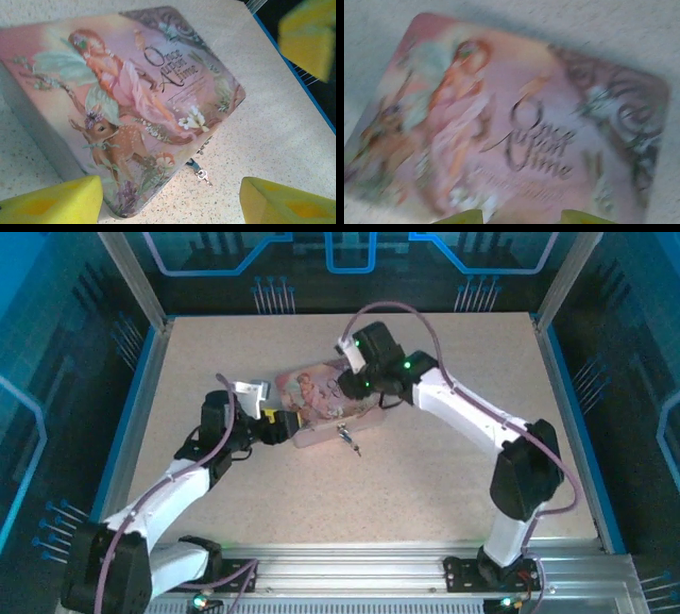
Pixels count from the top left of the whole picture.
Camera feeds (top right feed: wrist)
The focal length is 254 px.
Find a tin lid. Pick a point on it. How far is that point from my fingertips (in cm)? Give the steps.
Where the fingertips would meet: at (521, 222), depth ~ 9.3 cm
Tin lid: at (517, 138), depth ~ 20.5 cm
Ahead = object depth - fingertip depth = 20.5 - 9.3 = 11.2 cm
Right of the fingertips ~ -0.2 cm
Down from the fingertips ~ -2.6 cm
Distance = sqrt(ahead**2 + right**2 + down**2) = sqrt(11.2**2 + (-0.2)**2 + (-2.6)**2) = 11.5 cm
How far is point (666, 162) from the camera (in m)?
0.28
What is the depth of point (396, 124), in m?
0.21
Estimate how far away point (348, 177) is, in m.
0.20
